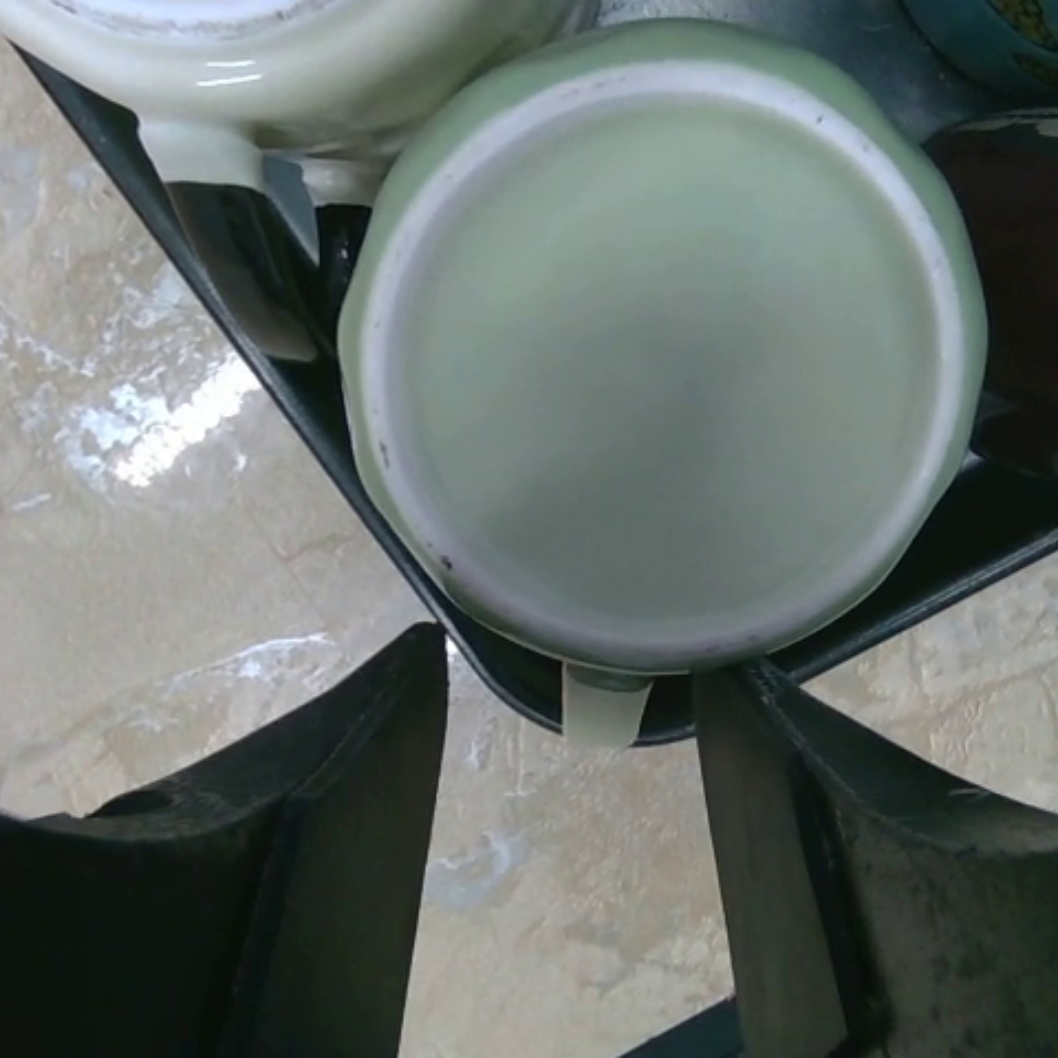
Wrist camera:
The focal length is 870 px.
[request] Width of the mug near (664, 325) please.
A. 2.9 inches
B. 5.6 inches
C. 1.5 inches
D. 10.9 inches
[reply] A
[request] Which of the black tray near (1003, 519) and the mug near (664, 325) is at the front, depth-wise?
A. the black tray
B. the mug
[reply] B
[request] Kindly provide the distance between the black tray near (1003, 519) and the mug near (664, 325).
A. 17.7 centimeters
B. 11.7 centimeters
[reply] B
